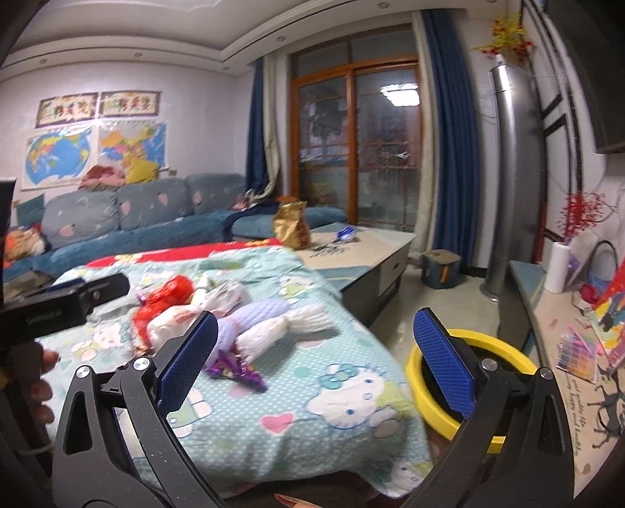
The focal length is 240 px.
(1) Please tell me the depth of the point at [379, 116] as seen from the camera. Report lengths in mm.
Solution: 2276 millimeters
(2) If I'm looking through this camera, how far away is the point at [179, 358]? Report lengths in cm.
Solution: 6.7 centimeters
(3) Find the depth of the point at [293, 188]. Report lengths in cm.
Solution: 299.5 centimeters
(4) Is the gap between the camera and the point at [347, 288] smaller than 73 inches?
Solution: Yes
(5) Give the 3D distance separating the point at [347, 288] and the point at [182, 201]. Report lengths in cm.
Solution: 247.3 centimeters
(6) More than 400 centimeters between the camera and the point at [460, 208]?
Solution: No
